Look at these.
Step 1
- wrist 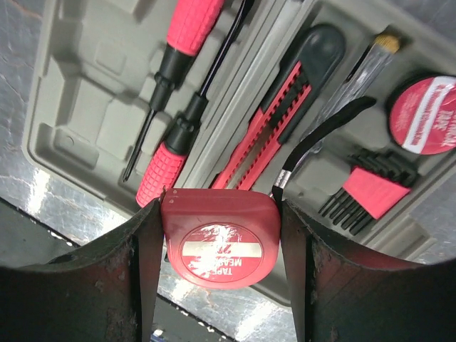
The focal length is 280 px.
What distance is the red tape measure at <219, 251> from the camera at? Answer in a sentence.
The depth of the red tape measure at <219, 251> is 5.5 inches.

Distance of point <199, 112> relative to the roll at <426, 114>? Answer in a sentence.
Measured in 3D, the distance from the roll at <426, 114> to point <199, 112> is 5.0 inches.

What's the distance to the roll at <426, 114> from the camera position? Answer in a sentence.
The roll at <426, 114> sits 5.9 inches from the camera.

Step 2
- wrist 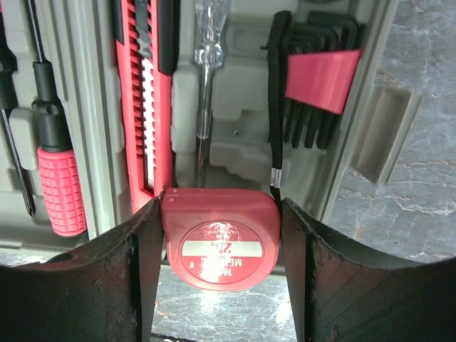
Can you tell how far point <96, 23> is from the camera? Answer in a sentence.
In camera coordinates, point <96, 23> has a depth of 4.7 inches.

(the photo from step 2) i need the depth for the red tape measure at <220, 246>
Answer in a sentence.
As far as I can tell, the red tape measure at <220, 246> is 5.5 inches from the camera.

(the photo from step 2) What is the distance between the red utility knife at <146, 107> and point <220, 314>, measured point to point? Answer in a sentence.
distance from the red utility knife at <146, 107> to point <220, 314> is roughly 7.0 inches

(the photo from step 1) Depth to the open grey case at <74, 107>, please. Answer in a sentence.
Looking through the camera, the open grey case at <74, 107> is about 8.0 inches away.

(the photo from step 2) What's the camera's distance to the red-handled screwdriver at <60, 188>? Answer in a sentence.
In camera coordinates, the red-handled screwdriver at <60, 188> has a depth of 6.1 inches.

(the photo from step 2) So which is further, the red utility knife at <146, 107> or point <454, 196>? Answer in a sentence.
Of the red utility knife at <146, 107> and point <454, 196>, the one sitting further away is point <454, 196>.

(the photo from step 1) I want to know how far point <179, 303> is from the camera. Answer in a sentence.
Along the camera's viewing axis, point <179, 303> is 11.3 inches out.

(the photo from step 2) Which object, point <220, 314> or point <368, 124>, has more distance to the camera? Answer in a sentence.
Between point <220, 314> and point <368, 124>, the one lying at greater depth is point <220, 314>.

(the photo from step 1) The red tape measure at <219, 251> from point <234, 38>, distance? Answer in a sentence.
Between the red tape measure at <219, 251> and point <234, 38>, the distance is 4.5 inches.

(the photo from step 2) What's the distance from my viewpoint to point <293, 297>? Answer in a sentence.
Point <293, 297> is at a depth of 4.8 inches.

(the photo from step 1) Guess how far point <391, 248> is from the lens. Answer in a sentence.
In camera coordinates, point <391, 248> has a depth of 7.3 inches.

